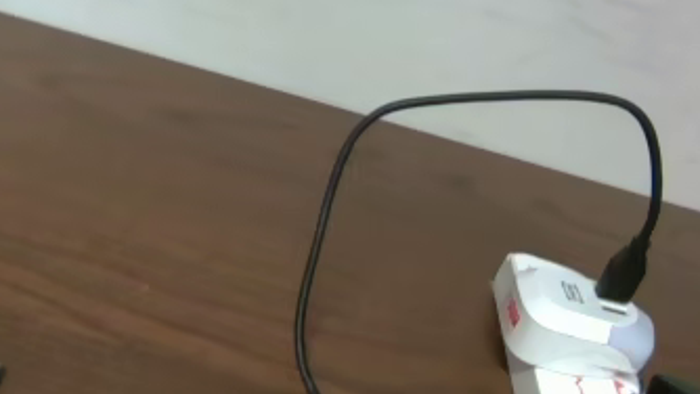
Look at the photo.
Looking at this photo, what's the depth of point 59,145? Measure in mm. Roughly 438 mm.
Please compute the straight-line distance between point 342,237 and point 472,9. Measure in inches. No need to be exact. Roughly 10 in.
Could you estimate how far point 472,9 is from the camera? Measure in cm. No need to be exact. Roughly 57 cm.
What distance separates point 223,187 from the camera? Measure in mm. Roughly 451 mm.
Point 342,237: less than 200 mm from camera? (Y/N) N.
